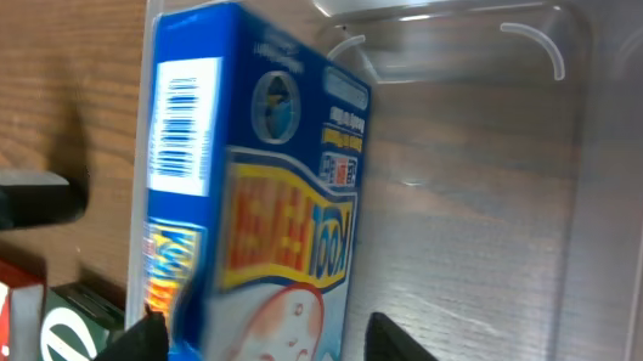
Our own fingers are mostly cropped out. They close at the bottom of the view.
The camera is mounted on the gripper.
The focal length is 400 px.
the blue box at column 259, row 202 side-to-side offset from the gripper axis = 0.2 centimetres to the left
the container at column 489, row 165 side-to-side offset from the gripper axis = 9.1 centimetres to the right
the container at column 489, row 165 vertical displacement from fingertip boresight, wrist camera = 1.7 centimetres up
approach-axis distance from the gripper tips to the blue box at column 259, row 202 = 3.4 centimetres
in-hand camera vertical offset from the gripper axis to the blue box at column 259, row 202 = 2.2 centimetres up
